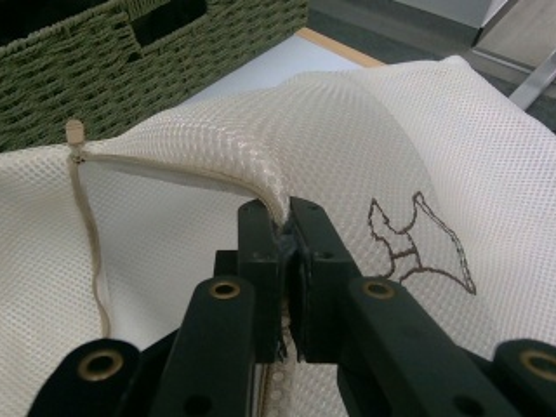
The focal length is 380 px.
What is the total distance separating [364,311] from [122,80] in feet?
1.04

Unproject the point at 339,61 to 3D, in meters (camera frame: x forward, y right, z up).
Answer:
(0.423, 0.067, 0.162)

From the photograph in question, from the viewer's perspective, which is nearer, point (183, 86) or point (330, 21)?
point (183, 86)

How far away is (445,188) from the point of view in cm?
28.5

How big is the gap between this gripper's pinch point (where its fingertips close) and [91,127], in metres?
0.27

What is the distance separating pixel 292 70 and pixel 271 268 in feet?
1.22

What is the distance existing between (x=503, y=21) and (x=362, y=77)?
4.689 feet

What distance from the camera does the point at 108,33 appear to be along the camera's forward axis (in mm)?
285

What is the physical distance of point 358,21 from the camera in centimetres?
152.2

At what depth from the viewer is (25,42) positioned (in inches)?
9.72

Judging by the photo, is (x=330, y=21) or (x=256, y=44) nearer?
(x=256, y=44)

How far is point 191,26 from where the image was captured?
33.5cm

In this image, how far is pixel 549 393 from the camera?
5.2 centimetres

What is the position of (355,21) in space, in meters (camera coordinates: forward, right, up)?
(1.527, 0.304, 0.744)

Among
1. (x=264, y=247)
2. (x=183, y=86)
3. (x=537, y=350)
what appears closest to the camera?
(x=537, y=350)

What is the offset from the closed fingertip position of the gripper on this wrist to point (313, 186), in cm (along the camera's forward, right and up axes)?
(5.4, 1.6, 1.6)

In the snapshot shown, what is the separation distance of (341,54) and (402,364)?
0.43 m

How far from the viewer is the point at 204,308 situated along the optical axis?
64mm

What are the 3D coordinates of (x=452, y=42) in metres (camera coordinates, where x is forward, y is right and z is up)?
(1.375, 0.610, 0.584)

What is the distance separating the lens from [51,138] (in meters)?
0.30

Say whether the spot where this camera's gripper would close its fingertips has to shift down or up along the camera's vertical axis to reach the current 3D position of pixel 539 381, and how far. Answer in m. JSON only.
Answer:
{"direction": "down", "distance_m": 0.017}

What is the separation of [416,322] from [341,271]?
0.02 metres

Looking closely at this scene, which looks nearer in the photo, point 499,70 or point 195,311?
point 195,311

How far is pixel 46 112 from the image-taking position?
0.926ft

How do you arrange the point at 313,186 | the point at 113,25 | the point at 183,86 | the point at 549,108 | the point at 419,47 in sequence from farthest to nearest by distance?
1. the point at 419,47
2. the point at 549,108
3. the point at 183,86
4. the point at 113,25
5. the point at 313,186

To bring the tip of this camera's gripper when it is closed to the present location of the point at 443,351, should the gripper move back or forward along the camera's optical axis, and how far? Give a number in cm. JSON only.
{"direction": "back", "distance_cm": 5.6}

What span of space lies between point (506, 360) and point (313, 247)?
0.04 meters
